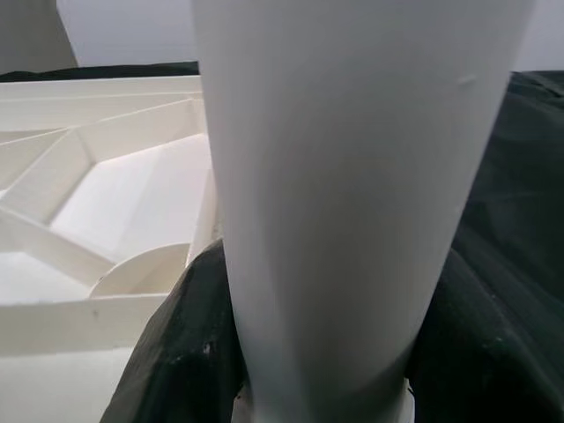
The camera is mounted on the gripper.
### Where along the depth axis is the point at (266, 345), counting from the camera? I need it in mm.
About 60 mm.

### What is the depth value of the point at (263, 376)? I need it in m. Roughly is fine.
Maybe 0.06 m.

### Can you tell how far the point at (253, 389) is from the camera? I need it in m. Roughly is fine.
The point at (253, 389) sits about 0.07 m away.

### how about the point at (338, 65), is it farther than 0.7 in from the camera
yes

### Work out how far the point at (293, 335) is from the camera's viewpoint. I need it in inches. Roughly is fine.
About 2 in from the camera.

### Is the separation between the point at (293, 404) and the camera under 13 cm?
yes

